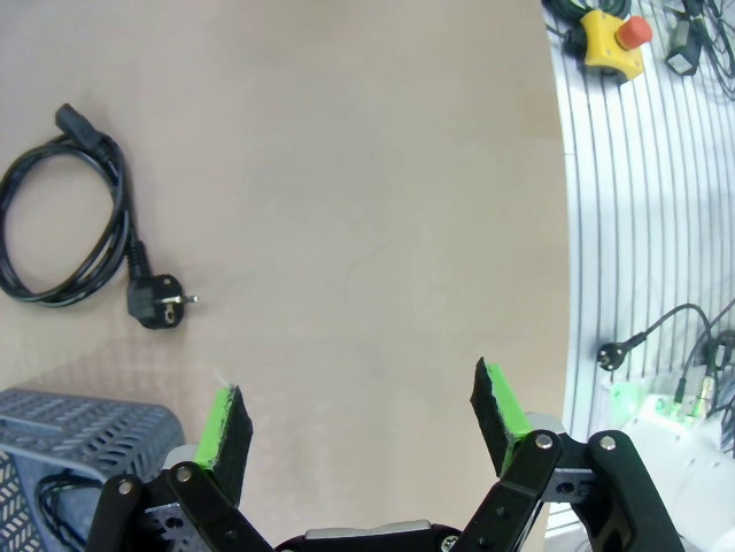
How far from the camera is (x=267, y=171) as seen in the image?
285 mm

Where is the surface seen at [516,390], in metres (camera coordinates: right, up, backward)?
(0.117, -0.087, -0.312)

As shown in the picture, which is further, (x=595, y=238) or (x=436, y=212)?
(x=595, y=238)

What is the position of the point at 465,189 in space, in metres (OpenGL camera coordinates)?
(0.071, 0.069, -0.299)

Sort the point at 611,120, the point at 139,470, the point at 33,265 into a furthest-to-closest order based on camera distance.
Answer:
the point at 611,120
the point at 33,265
the point at 139,470

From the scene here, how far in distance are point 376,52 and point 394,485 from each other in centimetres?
34.0

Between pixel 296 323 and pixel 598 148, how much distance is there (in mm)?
434

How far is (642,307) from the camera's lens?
479mm

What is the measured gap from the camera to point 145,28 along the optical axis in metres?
0.265

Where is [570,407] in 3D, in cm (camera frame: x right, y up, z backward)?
(25.6, -16.1, -47.6)

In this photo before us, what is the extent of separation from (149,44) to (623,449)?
384 millimetres

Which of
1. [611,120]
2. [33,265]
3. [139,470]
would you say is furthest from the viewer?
[611,120]

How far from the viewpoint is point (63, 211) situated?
27.0 centimetres

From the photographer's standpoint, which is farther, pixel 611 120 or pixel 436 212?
pixel 611 120

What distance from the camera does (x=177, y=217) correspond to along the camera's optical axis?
280 mm

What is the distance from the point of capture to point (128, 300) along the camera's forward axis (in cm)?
25.8

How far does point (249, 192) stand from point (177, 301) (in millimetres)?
92

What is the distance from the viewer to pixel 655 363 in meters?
0.481

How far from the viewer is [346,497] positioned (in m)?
0.305

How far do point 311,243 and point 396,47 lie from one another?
0.165 m

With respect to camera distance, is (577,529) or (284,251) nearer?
(284,251)

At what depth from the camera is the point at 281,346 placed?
29.3 cm

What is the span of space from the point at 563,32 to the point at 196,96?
0.460m
